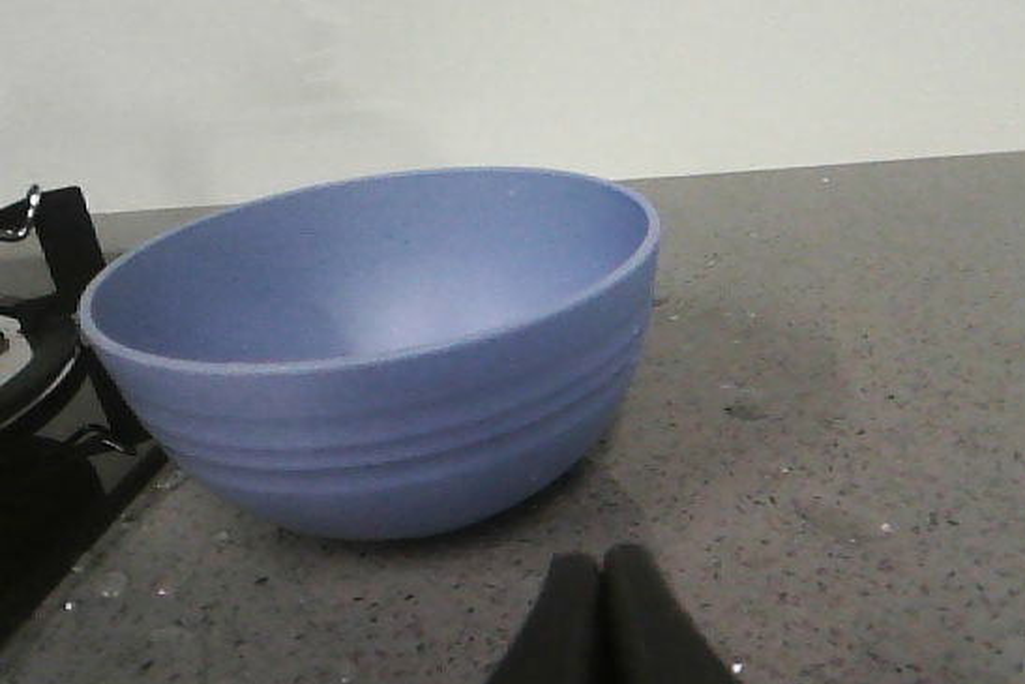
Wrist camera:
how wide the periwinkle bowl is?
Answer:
Just about 11.9 centimetres.
